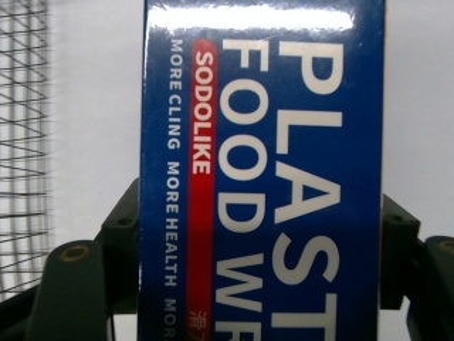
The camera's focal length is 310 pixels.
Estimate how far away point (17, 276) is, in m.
0.212
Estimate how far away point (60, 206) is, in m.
0.214
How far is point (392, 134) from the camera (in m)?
0.201
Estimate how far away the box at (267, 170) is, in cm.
5.7
